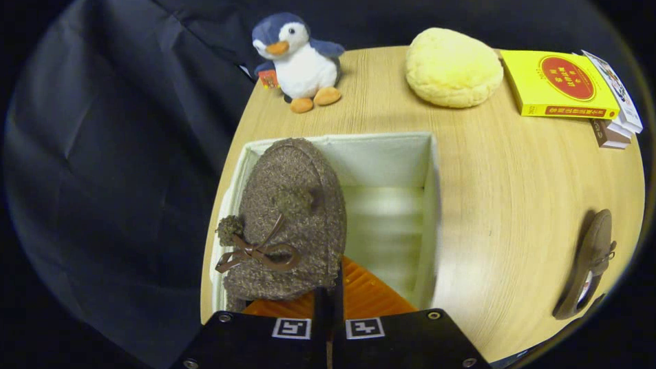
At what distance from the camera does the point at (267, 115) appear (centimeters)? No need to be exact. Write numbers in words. forty-eight centimetres
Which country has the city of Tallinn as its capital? Tallinn is the capital of Estonia.
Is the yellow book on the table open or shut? The yellow book is shut.
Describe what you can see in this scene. A gripper with orange fingers is at a brown shoe above a pale fabric bin on a wooden table. Around the bin are a plush penguin, a fluffy yellow object, some books and another brown shoe. Dark fabric covers the background.
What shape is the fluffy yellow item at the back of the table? Rounded, like a slightly squashed ball
